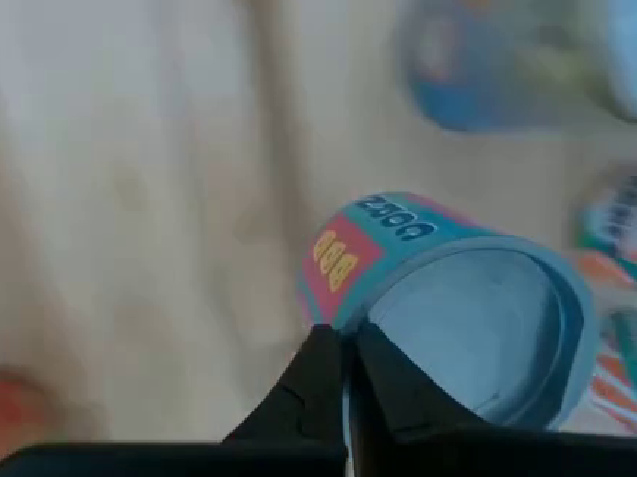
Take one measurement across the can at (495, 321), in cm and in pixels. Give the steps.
Real size ~ 8.0 cm
Edges: (324, 225), (590, 375)
Apparent size = sqrt((590 - 324)**2 + (375 - 225)**2) = 305 px
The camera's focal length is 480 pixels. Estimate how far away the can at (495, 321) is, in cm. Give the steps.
Distance from the camera = focal length * real size / apparent size = 480 * 8.0 / 305 = 12.6 cm
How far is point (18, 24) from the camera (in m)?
0.199
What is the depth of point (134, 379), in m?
0.244
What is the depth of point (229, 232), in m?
0.240
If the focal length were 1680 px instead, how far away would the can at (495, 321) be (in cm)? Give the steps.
Distance from the camera = focal length * real size / apparent size = 1680 * 8.0 / 305 = 44.1 cm
